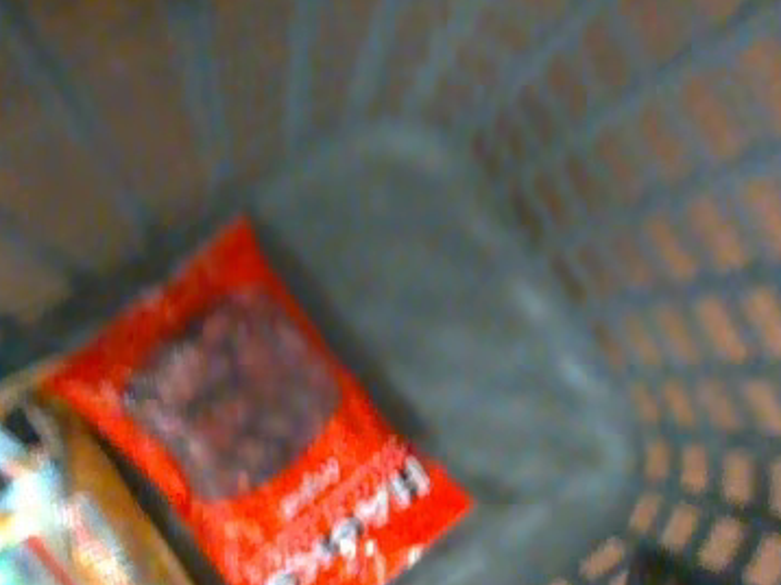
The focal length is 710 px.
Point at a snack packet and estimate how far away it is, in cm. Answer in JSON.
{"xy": [208, 380], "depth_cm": 30.3}
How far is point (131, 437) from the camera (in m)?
0.301
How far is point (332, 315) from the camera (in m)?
0.332
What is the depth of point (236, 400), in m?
0.305
